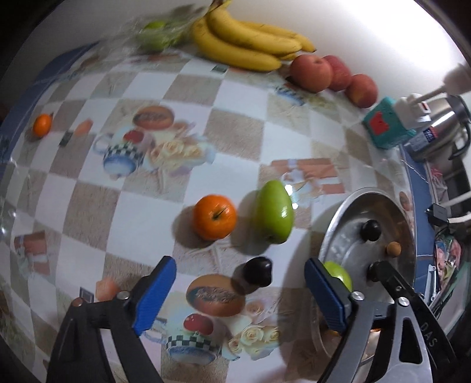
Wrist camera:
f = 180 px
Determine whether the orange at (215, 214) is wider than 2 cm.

Yes

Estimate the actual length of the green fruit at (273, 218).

5.5 cm

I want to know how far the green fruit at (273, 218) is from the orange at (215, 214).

4.6 cm

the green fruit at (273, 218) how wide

3.3 cm

